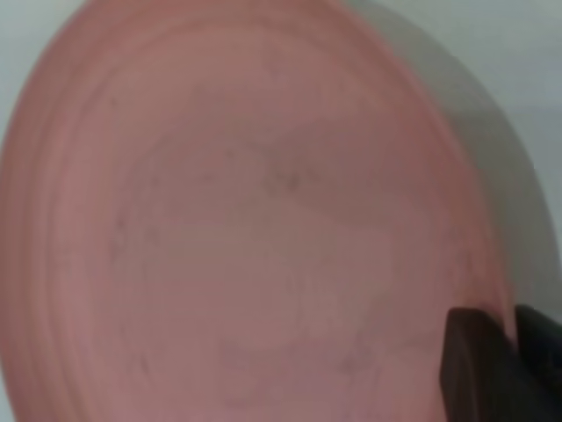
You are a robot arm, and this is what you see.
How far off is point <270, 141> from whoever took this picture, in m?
0.161 m
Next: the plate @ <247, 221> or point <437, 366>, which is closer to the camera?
point <437, 366>
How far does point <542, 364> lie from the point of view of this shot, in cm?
11.2 cm
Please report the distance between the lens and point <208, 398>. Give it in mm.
178 mm
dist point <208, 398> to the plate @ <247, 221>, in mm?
61 mm
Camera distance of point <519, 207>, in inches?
5.3 in
